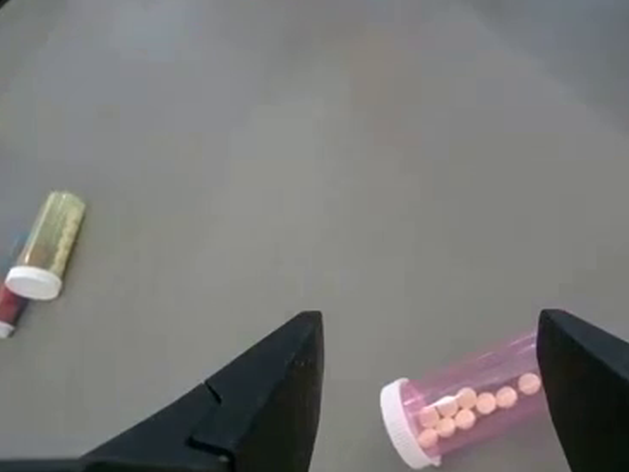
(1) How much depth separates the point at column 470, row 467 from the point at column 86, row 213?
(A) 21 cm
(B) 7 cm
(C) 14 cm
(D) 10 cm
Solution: A
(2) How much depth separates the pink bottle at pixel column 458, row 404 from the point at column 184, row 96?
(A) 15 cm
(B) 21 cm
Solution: B
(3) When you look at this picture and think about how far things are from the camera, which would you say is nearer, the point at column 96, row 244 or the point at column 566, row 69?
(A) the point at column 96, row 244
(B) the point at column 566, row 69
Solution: B
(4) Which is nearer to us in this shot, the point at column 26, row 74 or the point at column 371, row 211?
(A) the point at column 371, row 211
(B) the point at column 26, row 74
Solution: A
